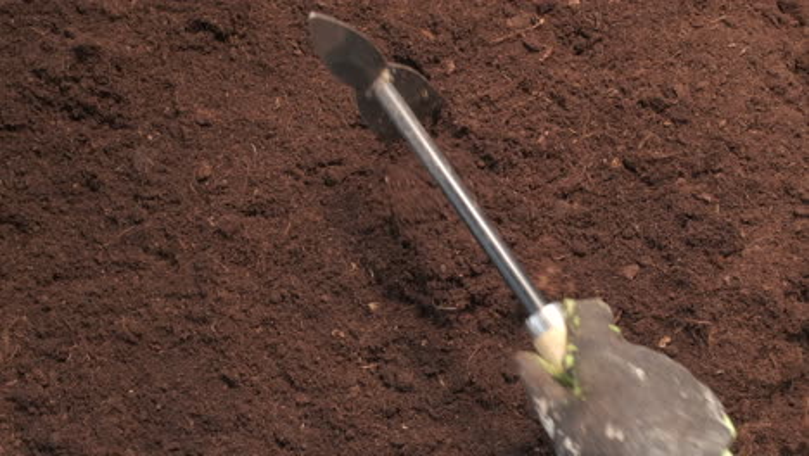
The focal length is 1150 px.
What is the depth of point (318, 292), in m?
0.893
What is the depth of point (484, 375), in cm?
87.5
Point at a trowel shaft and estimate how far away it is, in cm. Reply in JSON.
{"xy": [457, 192], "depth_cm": 81.8}
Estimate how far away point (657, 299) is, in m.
0.887
